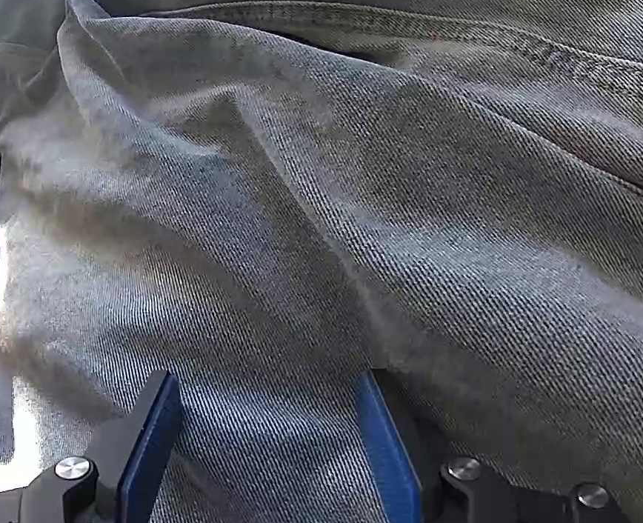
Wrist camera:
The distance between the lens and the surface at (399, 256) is 10.8 centimetres.
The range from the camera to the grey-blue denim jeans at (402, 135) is 11.8 centimetres.
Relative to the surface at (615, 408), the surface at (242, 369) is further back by 4.7 centimetres.
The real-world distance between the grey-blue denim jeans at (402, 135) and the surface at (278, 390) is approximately 7.7 centimetres.
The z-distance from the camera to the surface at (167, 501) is 11.0 centimetres.
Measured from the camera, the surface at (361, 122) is 12.3 centimetres away.
